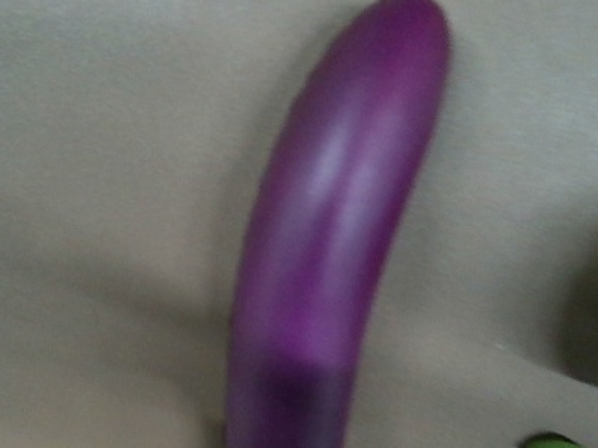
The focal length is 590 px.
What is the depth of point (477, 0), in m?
0.160
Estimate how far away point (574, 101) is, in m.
0.165
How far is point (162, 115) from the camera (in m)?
0.177
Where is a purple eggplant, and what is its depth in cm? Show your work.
Position in the image: (326, 326)
Edge pixels: (234, 296), (365, 326)
Apparent size = √((365 - 234)² + (326 - 296)²) = 134 px
True size ≈ 3.6 cm
Depth = focal length · true size / apparent size = 590 · 3.6 / 134 = 15.9 cm
